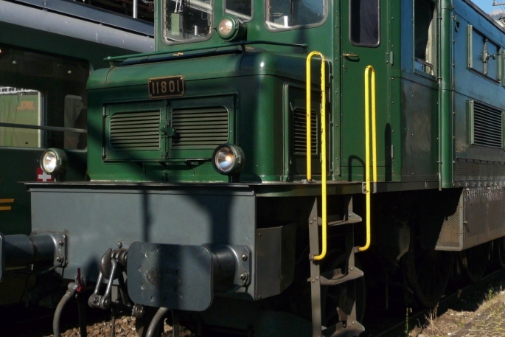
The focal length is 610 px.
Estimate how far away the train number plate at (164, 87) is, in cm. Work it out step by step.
Edges: (148, 88), (184, 86)
Actual span ≈ 28.1 cm
Apparent span = √((184 - 148)² + (88 - 86)²) = 36 px
Distance = focal length · actual span / apparent span = 610 · 28.1 / 36 = 476.1 cm
